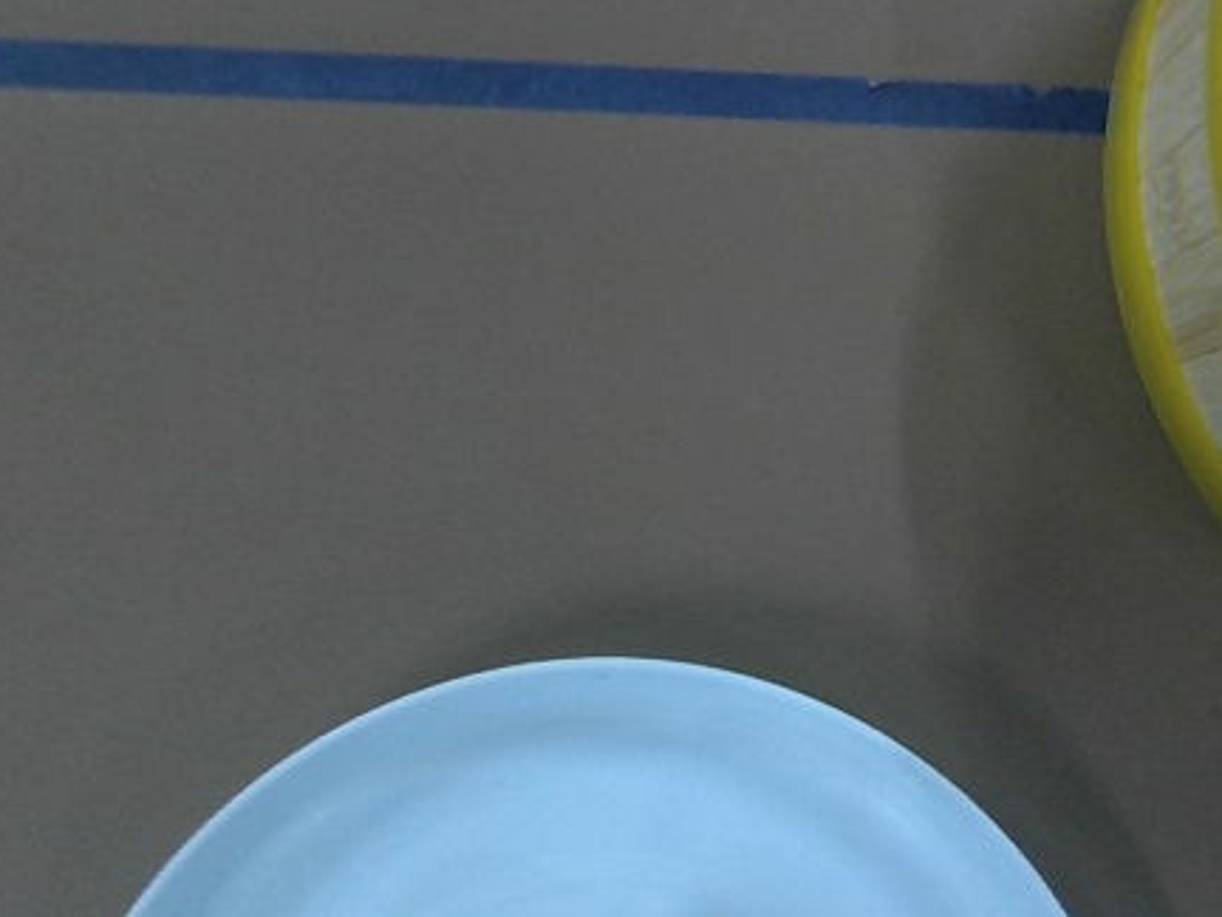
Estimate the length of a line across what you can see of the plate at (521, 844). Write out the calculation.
Physical size: about 14.7 cm
Edge pixels: (156, 878), (1039, 878)
Size in the image = 1039 - 156 = 883 px
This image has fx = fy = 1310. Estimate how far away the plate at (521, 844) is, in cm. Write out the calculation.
Depth = focal length * physical size / size in the image = 1310 * 14.7 / 883 = 21.8 cm
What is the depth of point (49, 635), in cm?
24.3
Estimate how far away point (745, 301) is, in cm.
25.6
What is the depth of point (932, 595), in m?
0.251
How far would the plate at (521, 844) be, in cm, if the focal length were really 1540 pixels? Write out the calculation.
Depth = focal length * physical size / size in the image = 1540 * 14.7 / 883 = 25.6 cm
